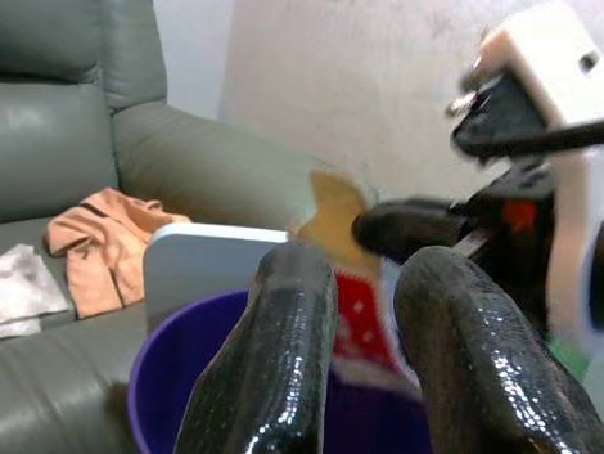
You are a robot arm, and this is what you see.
point column 576, row 395 camera distance: 2.4 inches
relative depth point column 103, row 347 wrt point column 206, row 400: 23.5 inches
point column 27, row 50 depth value: 36.4 inches
nearest to cam (point column 17, row 398|point column 486, row 364): point column 486, row 364
point column 270, row 174 range from camera: 35.9 inches
